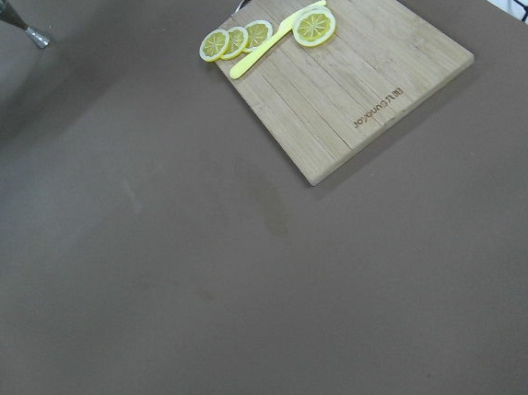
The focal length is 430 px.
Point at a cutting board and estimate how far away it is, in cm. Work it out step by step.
Pixel: (325, 99)
Opposite edges: (255, 112), (396, 1)
Size in pixels = √((396 − 255)² + (112 − 1)²) = 179 px
Physical size ≈ 23.7 cm
Depth = focal length × physical size / size in pixels = 430 × 23.7 / 179 = 56.9 cm
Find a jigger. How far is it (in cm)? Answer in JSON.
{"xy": [2, 10], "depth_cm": 86.5}
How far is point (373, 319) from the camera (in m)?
0.449
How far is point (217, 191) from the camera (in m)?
0.598
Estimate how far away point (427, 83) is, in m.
0.504
